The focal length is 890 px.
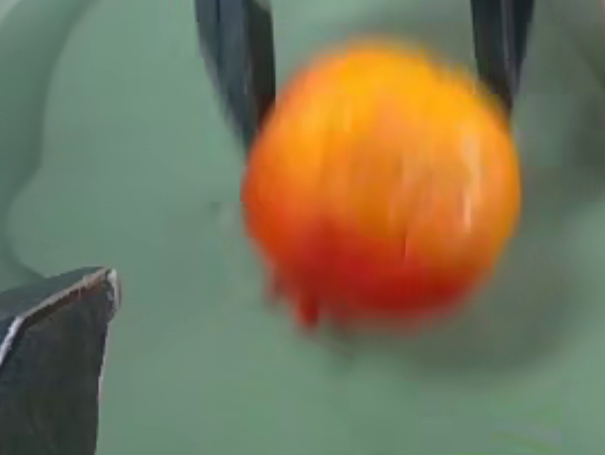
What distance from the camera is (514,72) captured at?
222 mm

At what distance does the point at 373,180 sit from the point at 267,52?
0.196ft

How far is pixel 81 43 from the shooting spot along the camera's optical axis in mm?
287

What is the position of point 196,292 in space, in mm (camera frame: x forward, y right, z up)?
(244, -29, -18)

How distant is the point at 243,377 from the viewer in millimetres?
232

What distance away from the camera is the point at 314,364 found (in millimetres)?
232

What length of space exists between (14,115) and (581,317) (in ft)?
0.586

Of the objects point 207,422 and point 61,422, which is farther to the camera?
point 207,422

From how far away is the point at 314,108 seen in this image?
18.6cm

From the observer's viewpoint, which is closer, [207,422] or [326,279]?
[326,279]

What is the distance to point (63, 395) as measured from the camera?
0.274 feet

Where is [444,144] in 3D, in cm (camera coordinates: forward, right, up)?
(18.1, 2.9, 1.7)

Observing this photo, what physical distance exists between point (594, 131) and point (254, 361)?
0.392 feet

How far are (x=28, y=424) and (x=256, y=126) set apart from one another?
0.481 feet

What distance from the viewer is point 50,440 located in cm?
7.9

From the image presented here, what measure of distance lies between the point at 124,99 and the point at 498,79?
0.383 feet

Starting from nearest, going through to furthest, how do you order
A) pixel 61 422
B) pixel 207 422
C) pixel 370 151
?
1. pixel 61 422
2. pixel 370 151
3. pixel 207 422

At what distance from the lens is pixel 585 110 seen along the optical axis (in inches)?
10.25

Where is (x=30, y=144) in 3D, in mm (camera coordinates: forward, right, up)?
(272, -82, 25)

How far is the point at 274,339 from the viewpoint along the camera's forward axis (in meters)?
0.235

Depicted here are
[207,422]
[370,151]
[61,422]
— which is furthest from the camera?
[207,422]
